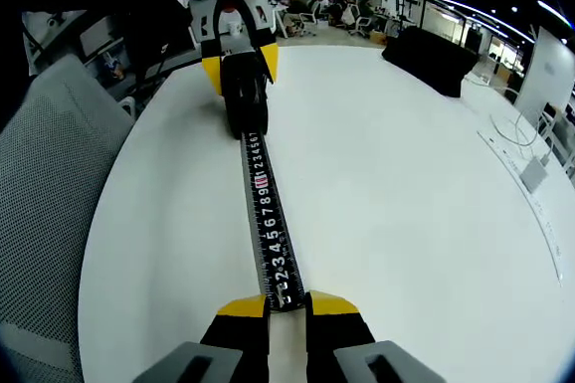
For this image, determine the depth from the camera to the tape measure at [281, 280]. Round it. 5 in.
